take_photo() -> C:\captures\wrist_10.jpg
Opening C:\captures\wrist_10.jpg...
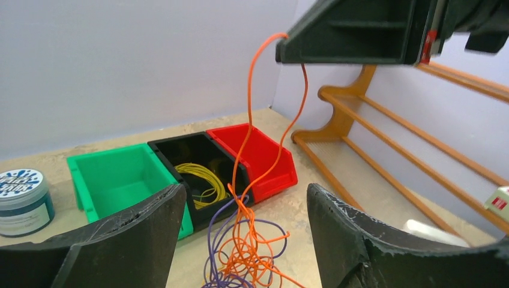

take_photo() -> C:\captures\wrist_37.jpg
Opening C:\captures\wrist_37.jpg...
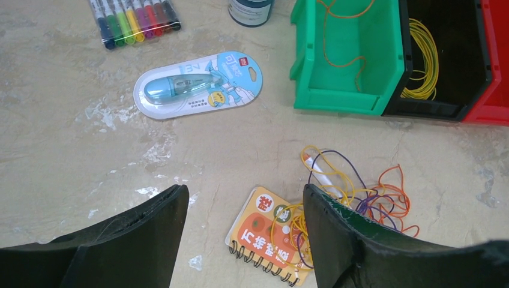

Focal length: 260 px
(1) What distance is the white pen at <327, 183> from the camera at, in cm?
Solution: 34.0
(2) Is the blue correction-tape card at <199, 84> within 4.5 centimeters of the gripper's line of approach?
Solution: no
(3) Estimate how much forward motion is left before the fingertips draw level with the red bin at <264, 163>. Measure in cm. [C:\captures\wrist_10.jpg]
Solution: 28.2
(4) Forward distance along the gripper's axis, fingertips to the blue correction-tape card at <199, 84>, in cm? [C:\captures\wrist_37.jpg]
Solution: 19.7
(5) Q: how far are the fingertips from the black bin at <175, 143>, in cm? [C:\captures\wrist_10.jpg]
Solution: 37.7
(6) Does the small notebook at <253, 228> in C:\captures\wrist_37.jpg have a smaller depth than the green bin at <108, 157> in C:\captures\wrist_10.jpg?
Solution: yes
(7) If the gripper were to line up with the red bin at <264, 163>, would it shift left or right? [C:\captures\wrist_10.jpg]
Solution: right
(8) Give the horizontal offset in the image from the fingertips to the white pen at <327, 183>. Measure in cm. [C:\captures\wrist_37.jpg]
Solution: 10.0 to the right
